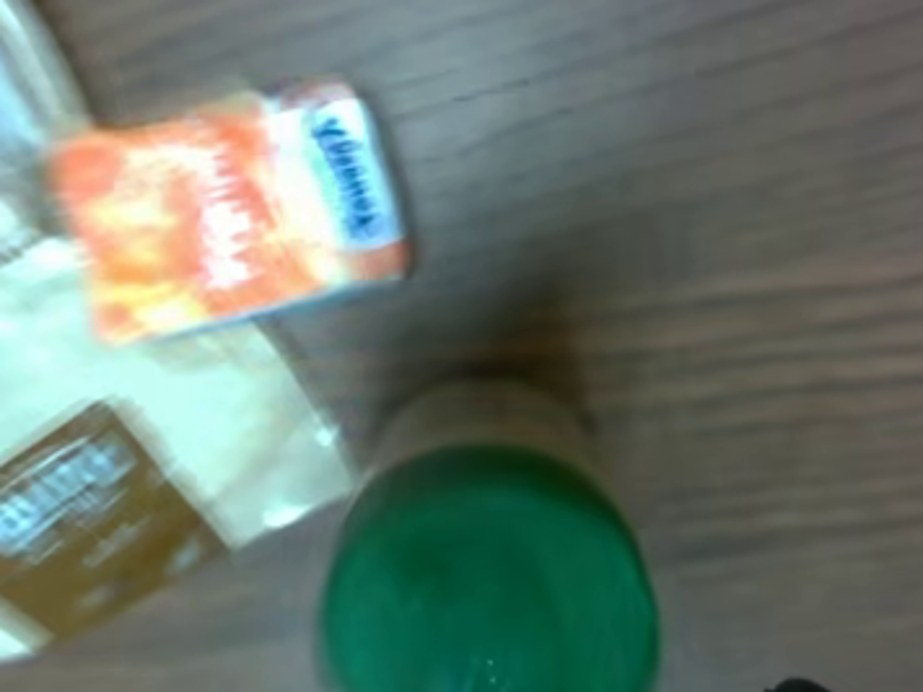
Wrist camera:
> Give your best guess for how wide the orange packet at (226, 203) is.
5.0 centimetres
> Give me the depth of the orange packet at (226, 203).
20.4 centimetres
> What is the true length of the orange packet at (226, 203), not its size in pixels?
7.6 centimetres
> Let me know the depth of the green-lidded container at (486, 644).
16.5 centimetres
